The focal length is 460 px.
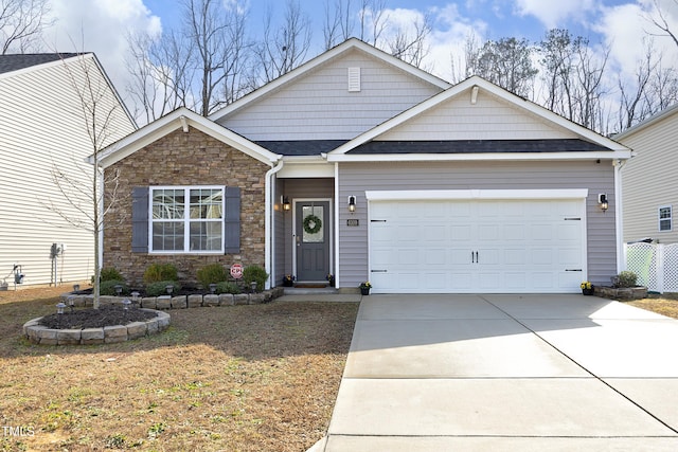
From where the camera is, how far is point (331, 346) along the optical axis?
561 centimetres

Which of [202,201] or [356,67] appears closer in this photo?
[202,201]

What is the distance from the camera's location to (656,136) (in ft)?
48.5

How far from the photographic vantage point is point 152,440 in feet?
9.99

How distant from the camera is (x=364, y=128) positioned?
12117 millimetres

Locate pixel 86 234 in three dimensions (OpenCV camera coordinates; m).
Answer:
(-8.88, 0.30, 16.02)

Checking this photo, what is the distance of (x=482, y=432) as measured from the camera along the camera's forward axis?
315 cm

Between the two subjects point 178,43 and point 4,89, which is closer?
point 4,89

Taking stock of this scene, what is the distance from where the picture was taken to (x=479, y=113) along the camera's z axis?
10.4 m

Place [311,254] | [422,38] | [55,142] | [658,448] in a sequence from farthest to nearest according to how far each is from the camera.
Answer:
[422,38], [55,142], [311,254], [658,448]

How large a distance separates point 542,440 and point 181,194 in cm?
900

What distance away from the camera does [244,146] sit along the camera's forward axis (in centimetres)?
1011

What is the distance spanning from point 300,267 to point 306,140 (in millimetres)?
3367

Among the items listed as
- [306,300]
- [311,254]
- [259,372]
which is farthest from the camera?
[311,254]

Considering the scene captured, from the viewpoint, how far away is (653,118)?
1451 cm

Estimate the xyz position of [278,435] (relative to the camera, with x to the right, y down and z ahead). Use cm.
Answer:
(-42, 145, 314)

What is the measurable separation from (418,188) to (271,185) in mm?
3322

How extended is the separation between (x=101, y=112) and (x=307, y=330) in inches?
531

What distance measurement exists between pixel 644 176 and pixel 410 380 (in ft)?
49.7

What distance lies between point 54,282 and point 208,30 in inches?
593

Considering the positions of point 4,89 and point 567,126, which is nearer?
point 567,126

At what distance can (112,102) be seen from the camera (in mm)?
16812

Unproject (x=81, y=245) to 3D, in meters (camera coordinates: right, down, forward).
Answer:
(-8.82, 0.65, 15.57)
